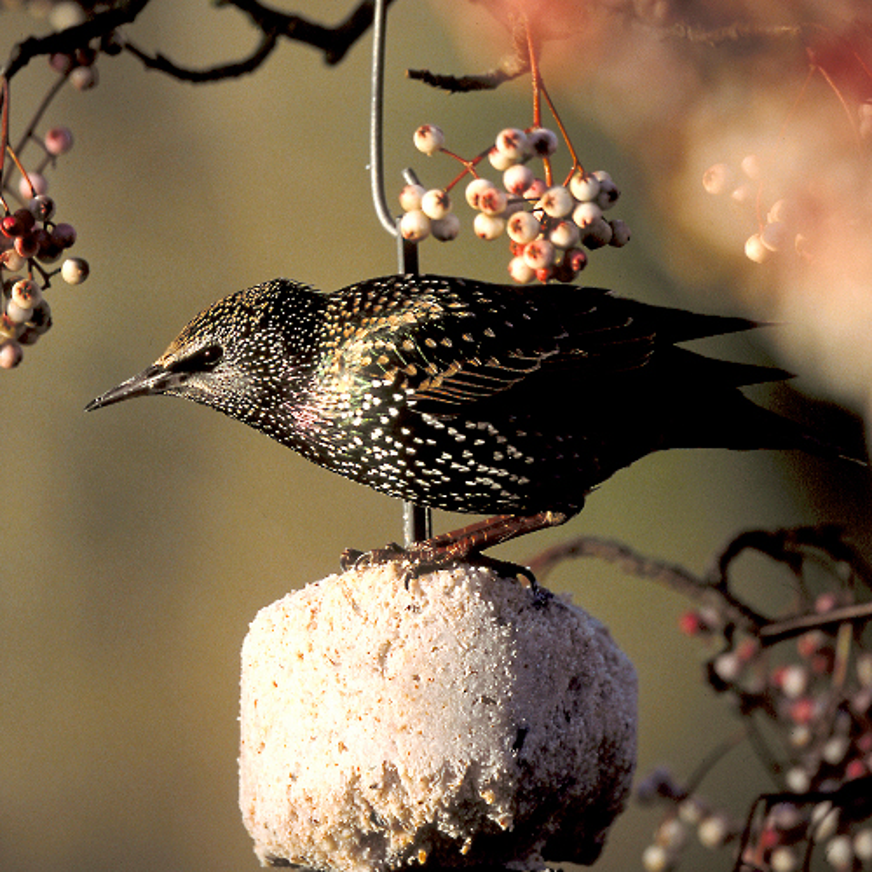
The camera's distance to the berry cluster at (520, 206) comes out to 17.5 inches.
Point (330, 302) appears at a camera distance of 18.0 inches.
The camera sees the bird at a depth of 17.4 inches.
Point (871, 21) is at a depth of 17.8 inches.
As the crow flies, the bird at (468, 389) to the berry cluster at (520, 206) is 2.0 inches.
